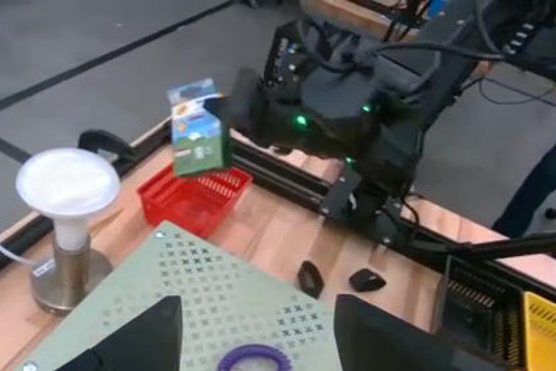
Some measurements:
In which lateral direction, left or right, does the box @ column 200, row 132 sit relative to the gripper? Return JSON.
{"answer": "left"}

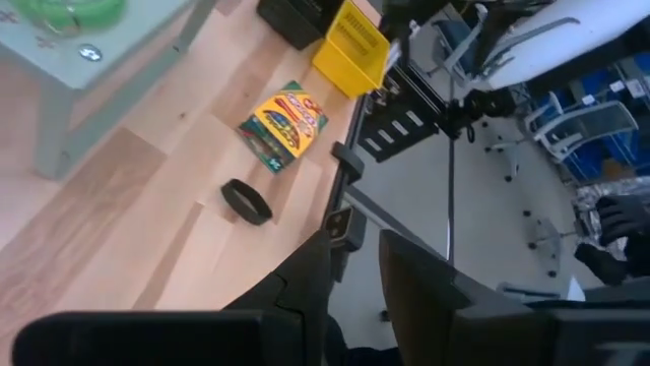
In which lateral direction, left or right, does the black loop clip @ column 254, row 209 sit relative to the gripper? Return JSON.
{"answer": "left"}

